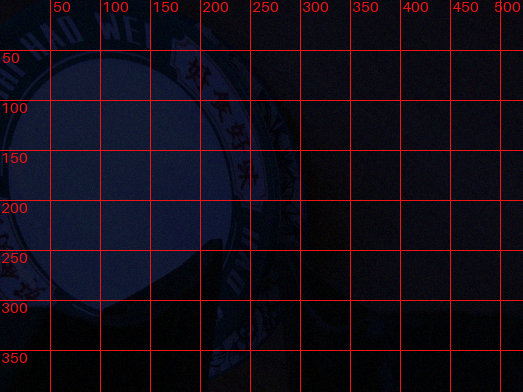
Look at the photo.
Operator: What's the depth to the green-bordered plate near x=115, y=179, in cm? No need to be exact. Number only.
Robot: 18
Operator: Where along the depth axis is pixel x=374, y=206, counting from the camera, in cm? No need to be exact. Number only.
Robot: 16
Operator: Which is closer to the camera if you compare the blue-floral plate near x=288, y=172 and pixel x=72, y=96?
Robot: blue-floral plate near x=288, y=172
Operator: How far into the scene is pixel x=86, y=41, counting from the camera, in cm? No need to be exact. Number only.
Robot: 16
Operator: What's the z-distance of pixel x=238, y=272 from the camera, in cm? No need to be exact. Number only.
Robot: 16
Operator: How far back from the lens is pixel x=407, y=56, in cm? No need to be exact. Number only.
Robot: 15
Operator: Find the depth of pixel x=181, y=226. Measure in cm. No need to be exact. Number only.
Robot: 18
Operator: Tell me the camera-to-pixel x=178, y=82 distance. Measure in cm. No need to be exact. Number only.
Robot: 16
